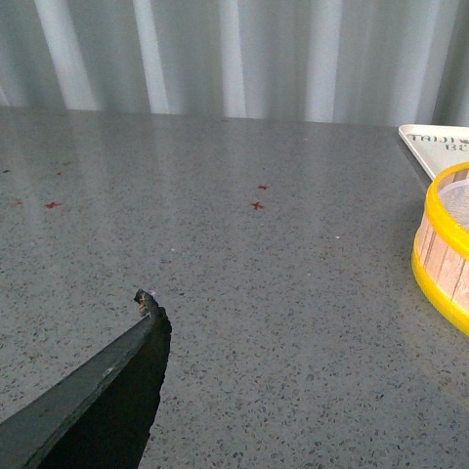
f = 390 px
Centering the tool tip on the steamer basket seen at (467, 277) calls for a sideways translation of ten centimetres right.
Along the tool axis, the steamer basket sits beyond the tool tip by thirteen centimetres.
